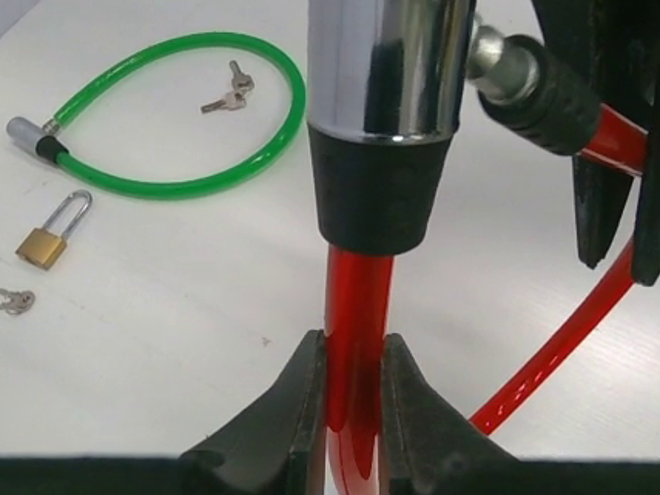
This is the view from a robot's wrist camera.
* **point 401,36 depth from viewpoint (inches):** 3.2
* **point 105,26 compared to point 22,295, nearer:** point 22,295
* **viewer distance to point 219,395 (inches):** 16.4
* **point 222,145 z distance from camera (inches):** 20.7
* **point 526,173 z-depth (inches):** 18.4
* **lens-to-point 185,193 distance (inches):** 19.6
